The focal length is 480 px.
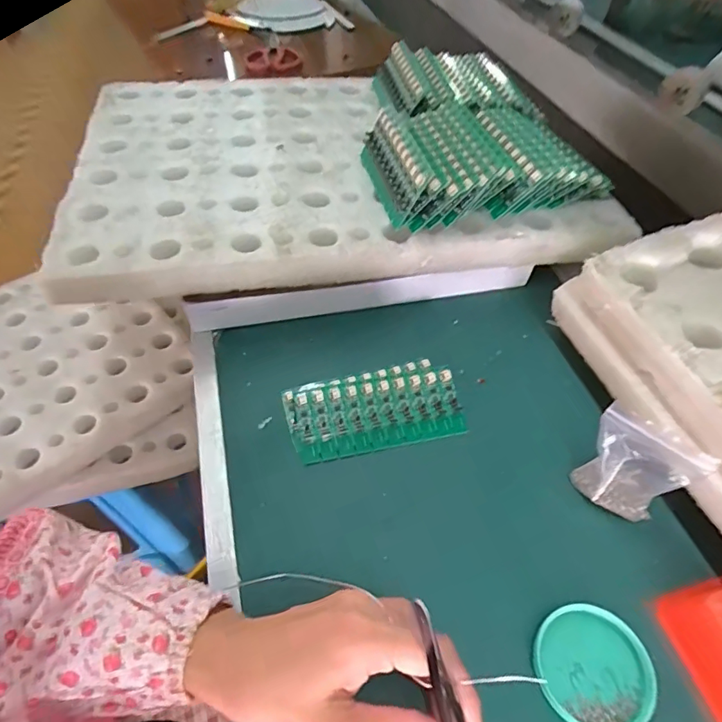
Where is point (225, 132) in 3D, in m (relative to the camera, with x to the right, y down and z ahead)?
(-0.149, -0.252, 0.527)

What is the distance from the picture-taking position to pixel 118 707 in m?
0.264

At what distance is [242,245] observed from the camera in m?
0.425

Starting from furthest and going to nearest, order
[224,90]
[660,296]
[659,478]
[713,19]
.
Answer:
[713,19], [224,90], [660,296], [659,478]

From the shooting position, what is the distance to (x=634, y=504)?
1.132 ft

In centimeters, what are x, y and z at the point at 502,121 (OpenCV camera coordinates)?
(15.0, -25.3, 50.7)

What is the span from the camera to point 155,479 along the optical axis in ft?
2.008

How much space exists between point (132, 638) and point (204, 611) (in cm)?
3.6

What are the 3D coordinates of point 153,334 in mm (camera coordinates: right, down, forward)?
(-294, -38, 678)

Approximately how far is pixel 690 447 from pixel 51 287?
492 millimetres

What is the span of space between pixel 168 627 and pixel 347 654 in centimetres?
9.5

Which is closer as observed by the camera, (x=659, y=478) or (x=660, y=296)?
(x=659, y=478)

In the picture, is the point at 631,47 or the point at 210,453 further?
the point at 631,47

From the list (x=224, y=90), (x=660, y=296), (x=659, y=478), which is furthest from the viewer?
(x=224, y=90)

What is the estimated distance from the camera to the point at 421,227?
444mm

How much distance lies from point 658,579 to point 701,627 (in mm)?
50

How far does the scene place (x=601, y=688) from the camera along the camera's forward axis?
0.289m

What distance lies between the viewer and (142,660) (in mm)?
239

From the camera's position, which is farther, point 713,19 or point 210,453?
point 713,19

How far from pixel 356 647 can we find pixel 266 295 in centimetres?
29.7

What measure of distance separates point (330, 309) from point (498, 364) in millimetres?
169

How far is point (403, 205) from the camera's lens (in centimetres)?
44.0

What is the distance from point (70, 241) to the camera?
16.37 inches
